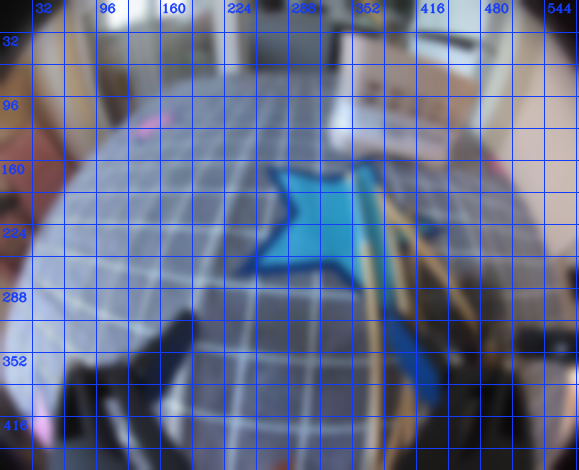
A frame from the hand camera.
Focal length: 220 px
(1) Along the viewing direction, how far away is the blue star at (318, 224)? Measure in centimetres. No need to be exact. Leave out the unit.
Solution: 17
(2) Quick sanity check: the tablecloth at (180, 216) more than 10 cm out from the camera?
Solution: Yes
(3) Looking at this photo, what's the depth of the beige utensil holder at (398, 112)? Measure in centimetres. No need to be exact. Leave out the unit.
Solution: 17
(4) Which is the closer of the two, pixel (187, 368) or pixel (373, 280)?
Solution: pixel (187, 368)
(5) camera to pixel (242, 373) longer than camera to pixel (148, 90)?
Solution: No
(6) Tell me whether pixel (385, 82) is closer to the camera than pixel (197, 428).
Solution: No
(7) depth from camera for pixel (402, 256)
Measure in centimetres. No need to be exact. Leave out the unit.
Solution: 16
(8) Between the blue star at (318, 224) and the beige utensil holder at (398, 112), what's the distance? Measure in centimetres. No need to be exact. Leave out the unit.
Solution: 14
